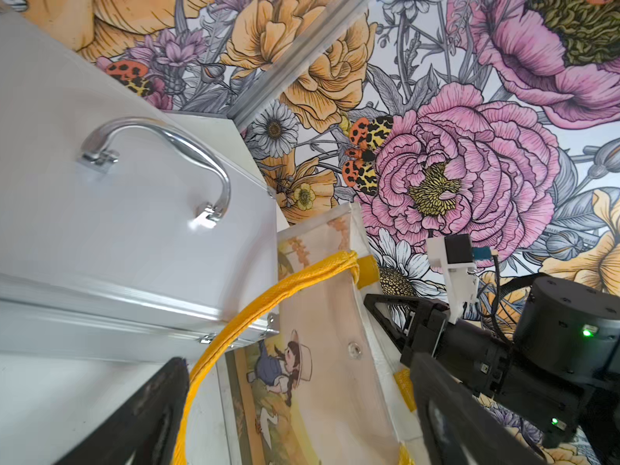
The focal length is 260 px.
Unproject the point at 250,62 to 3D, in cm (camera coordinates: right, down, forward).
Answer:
(-12.0, -31.8, 51.0)

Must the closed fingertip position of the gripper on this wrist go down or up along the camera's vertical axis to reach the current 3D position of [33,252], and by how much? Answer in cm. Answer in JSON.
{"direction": "up", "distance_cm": 3.9}

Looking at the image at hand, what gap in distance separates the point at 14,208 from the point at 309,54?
0.562 metres

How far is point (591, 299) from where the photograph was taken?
0.224 metres

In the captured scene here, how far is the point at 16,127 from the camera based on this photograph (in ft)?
0.454

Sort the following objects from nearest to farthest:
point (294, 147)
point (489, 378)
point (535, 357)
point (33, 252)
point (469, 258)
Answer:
point (33, 252) → point (535, 357) → point (489, 378) → point (469, 258) → point (294, 147)

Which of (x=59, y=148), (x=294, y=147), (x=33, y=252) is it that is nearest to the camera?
(x=33, y=252)

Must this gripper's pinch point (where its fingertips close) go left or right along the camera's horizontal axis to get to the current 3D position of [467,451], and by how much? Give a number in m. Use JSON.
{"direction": "right", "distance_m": 0.044}

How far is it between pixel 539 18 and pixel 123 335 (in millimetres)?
676

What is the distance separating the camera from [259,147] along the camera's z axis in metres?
0.679

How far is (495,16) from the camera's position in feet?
1.425

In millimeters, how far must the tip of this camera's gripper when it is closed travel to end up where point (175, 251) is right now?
137

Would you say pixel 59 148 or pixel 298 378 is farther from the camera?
pixel 298 378

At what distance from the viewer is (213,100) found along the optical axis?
560 mm

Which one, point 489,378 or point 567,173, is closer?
point 489,378

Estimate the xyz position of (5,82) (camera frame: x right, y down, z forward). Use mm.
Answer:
(-174, -80, 142)

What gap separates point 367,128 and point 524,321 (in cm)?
43.1

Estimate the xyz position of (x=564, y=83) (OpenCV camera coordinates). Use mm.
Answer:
(414, -227, 430)

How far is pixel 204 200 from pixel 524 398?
1.096 ft

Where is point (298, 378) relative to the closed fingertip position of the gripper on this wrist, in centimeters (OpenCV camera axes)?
(-0.9, 9.2, 17.5)

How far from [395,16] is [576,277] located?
0.572 meters

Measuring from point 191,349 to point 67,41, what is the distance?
34.4 cm

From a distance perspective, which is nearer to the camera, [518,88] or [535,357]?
[535,357]

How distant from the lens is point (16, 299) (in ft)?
0.442

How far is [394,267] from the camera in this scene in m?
0.632

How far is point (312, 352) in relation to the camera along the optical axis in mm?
263

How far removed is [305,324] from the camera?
272 mm
